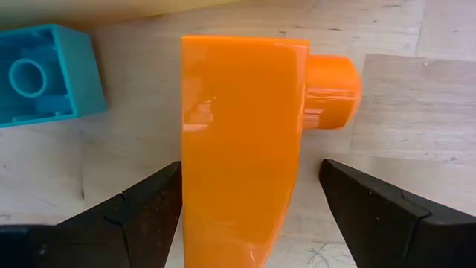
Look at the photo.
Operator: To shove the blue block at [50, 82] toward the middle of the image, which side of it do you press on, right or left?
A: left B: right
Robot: A
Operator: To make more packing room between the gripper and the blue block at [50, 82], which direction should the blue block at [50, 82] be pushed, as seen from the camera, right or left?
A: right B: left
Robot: B
